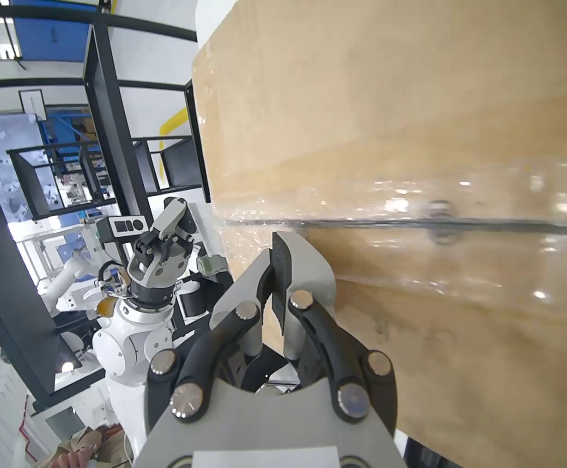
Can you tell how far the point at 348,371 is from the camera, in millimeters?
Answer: 60
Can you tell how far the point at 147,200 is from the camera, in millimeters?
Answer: 492
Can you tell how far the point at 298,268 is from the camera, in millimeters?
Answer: 94
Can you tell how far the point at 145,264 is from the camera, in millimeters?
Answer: 266
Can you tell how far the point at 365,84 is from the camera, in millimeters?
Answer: 83
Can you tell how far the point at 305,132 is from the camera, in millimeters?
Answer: 107
